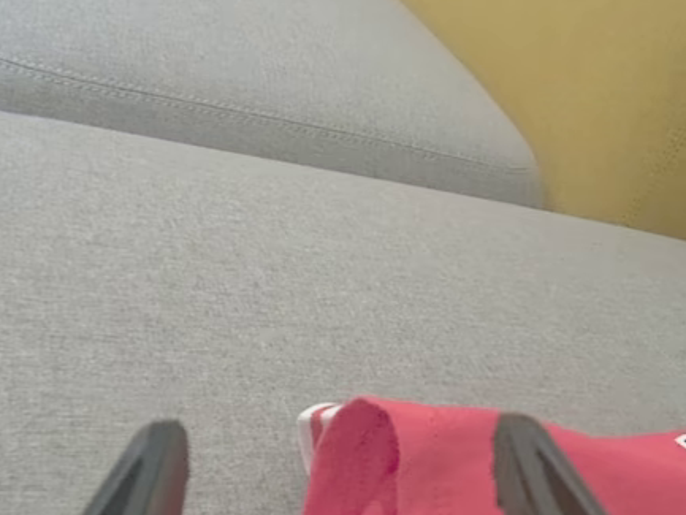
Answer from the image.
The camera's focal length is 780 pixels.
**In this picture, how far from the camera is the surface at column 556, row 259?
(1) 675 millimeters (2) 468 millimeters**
(2) 468 millimeters

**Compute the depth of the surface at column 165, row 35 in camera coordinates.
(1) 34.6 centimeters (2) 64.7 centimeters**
(2) 64.7 centimeters

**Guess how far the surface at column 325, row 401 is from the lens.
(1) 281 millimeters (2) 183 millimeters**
(1) 281 millimeters

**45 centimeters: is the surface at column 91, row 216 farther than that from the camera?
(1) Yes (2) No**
(2) No

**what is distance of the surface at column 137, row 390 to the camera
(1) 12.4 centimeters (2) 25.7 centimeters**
(2) 25.7 centimeters

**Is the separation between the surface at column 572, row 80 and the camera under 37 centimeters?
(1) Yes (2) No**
(2) No

